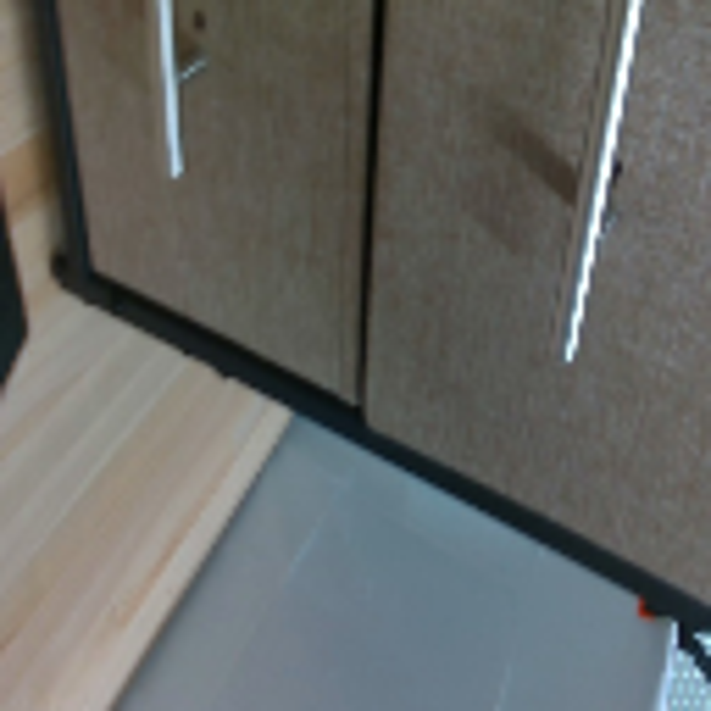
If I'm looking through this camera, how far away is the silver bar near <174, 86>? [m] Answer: 0.366
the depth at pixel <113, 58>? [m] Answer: 0.402
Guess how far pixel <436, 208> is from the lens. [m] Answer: 0.316
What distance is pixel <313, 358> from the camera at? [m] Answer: 0.403
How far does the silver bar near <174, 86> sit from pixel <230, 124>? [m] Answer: 0.032
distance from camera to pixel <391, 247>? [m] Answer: 0.337
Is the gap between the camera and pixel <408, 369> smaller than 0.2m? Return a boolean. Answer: False
